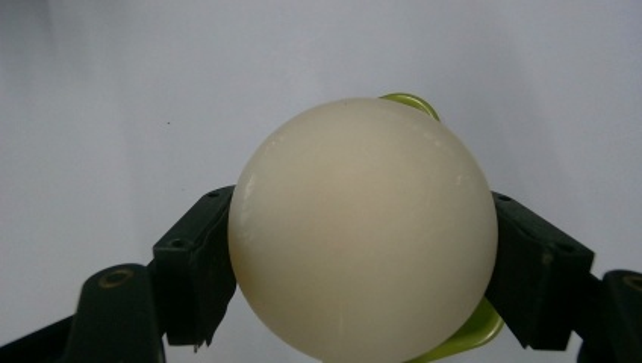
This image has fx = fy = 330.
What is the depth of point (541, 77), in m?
0.202
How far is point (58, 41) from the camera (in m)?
0.234
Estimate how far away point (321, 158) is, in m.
0.076
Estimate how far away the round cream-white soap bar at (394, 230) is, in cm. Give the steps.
True size ~ 6.4 cm
Endpoints: (229, 230), (495, 230)
Size in the image = 495 - 229 = 266 px
Distance = focal length * true size / size in the image = 330 * 6.4 / 266 = 7.9 cm
